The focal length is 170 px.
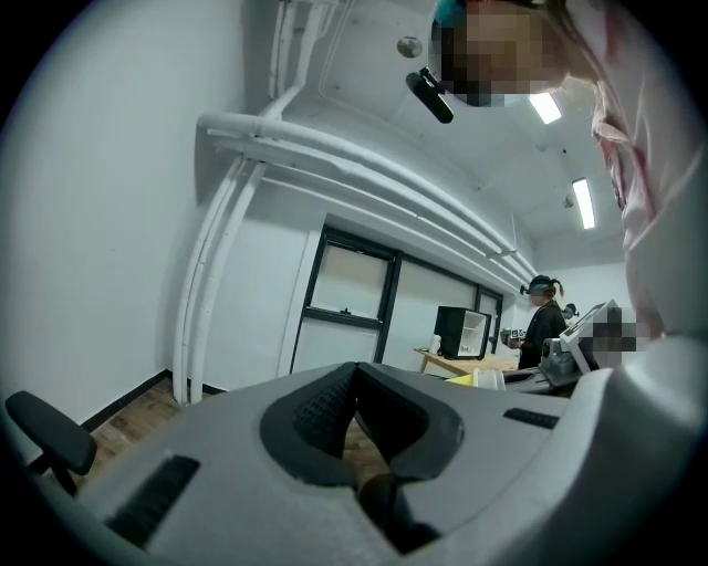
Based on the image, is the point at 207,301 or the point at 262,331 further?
the point at 262,331

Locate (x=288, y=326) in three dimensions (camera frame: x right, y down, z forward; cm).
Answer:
(-53.1, 35.0, 124.2)

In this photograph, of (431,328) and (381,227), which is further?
(431,328)

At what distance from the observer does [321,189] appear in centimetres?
140.9

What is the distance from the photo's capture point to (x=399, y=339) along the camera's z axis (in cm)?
191.1

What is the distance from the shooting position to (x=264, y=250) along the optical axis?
1222 mm

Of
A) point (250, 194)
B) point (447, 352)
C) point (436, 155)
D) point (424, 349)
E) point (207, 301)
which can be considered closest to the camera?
point (207, 301)

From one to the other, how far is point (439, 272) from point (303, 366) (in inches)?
81.82

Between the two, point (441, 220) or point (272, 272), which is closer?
point (272, 272)

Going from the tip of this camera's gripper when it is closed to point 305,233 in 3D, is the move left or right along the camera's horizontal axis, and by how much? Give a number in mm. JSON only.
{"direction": "left", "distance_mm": 424}

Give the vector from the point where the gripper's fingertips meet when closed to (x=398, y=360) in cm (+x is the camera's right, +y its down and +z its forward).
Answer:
(51.6, 90.4, 178.1)

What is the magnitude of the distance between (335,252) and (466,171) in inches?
91.46

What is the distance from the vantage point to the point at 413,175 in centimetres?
106.6

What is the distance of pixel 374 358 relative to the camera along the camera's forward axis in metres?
1.780

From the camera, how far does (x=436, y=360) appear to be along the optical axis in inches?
51.48

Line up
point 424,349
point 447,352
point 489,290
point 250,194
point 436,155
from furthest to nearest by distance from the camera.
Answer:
point 489,290, point 436,155, point 424,349, point 447,352, point 250,194

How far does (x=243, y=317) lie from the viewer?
44.65 inches

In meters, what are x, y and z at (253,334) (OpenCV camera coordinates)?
(-0.789, 0.405, 1.151)

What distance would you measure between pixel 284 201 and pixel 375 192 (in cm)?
77.4

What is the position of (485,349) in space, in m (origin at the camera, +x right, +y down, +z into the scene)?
(1.333, 0.697, 1.402)

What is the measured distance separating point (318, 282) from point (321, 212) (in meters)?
0.677

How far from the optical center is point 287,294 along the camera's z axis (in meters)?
1.260

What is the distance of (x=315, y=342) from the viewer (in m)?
1.603

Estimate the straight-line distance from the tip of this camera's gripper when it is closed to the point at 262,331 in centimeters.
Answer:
133.2

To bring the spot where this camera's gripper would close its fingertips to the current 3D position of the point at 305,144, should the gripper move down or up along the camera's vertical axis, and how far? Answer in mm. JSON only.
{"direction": "up", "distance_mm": 954}

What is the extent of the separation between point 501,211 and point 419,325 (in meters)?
2.685

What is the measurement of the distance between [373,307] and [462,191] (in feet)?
6.860
